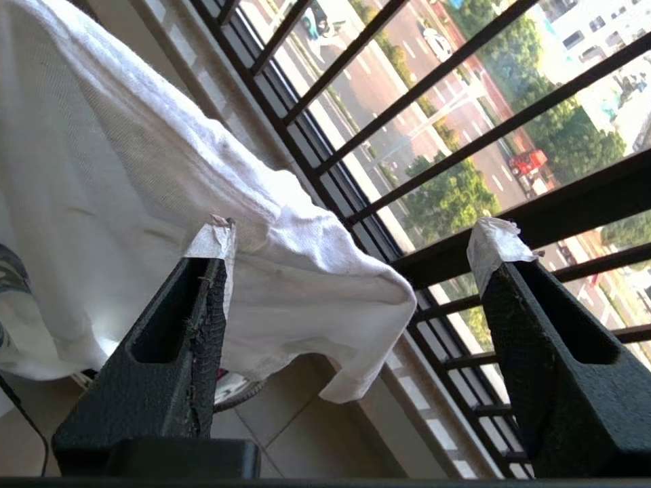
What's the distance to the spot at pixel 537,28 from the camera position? Maybe 62.7 cm.
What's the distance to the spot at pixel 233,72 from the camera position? Maybe 100.2 cm.
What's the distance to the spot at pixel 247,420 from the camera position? Maybe 99.7 cm.
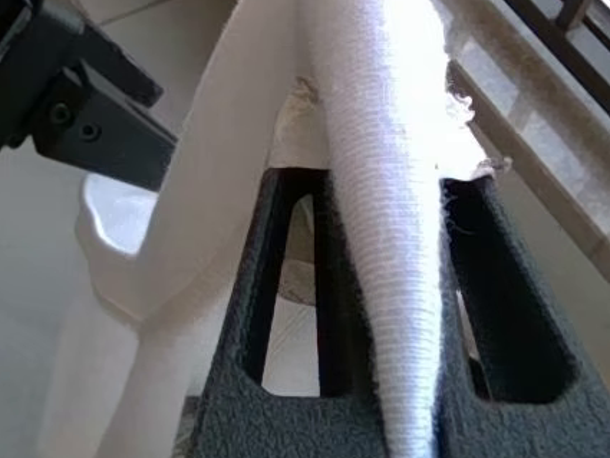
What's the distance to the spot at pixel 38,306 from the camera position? Maybe 110.7 cm.
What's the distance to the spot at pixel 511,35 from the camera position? Maybe 103.6 cm.
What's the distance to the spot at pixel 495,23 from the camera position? Maybe 104.4 cm.
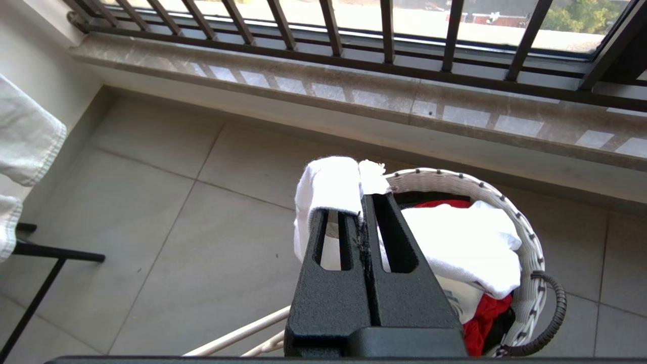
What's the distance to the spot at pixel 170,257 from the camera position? Maybe 106.2 cm.
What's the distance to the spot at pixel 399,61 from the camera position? Maybe 74.6 cm.
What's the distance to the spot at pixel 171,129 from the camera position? Maybe 128.2 cm.
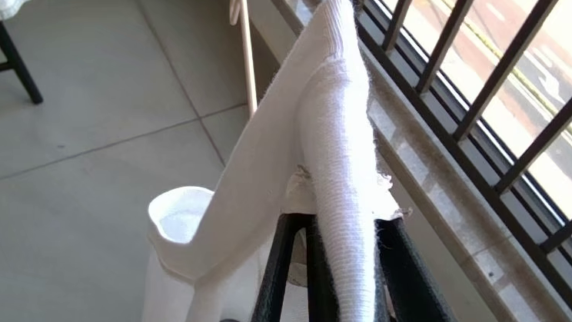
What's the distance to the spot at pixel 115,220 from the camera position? Maybe 113.6 cm.
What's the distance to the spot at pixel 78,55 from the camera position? Maybe 143.0 cm.
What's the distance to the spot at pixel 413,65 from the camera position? Maybe 106.4 cm.
